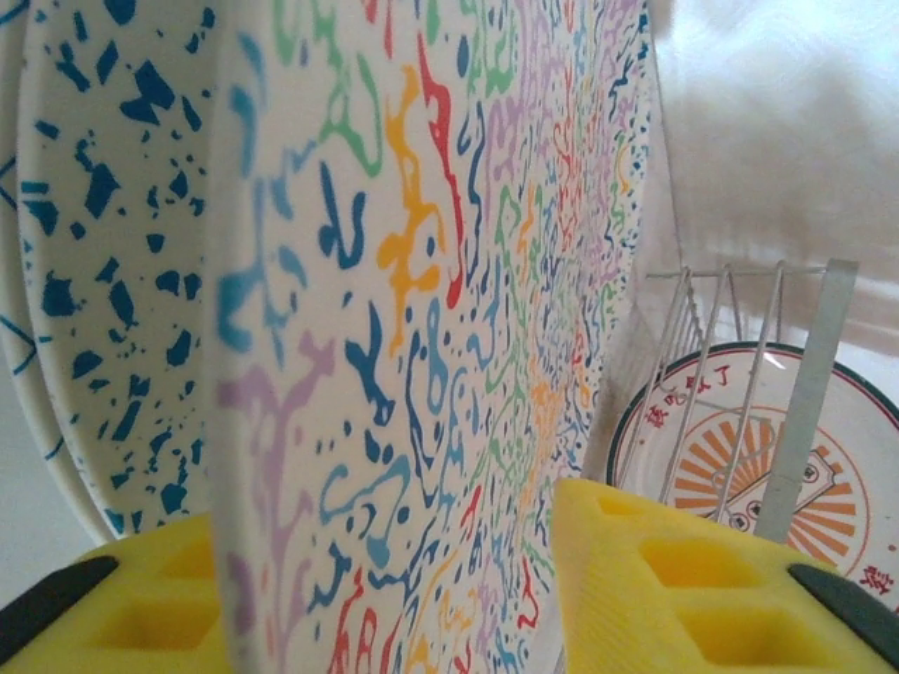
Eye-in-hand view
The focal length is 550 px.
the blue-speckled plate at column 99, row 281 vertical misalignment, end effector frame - 4 centimeters up.
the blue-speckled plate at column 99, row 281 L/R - Left.
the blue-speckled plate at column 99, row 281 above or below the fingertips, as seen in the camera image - Above.
